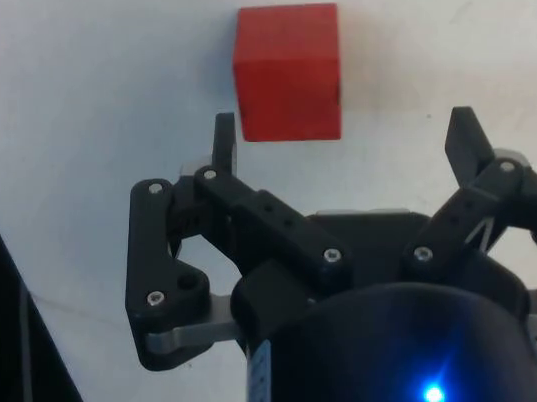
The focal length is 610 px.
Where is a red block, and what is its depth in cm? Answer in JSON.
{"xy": [287, 44], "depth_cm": 28.4}
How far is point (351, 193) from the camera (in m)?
0.398
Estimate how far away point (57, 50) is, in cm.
33.9
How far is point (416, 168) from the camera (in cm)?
38.0
